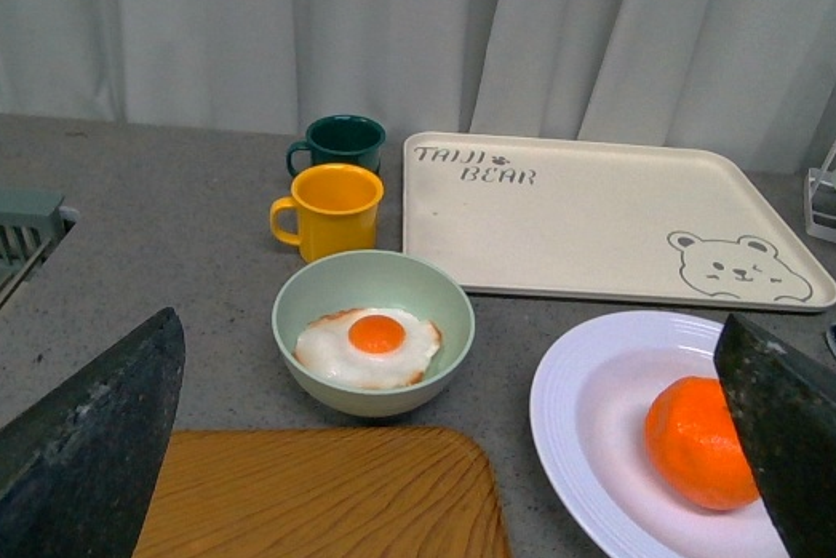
1. To get the orange @ <694, 446> straight ahead of the gripper, up or down in its camera view?
down
2. To aim straight at the plate @ <598, 381>, how far up or down in the end effector's frame should the gripper travel?
9.7 inches down
3. How far off is the plate @ <598, 381> from whoever took this picture?
17.0 inches
4. Please report the distance between the lens and the orange @ <694, 446>.
14.2 inches
5. Left or right of the claw is the orange @ <694, 446>?
right
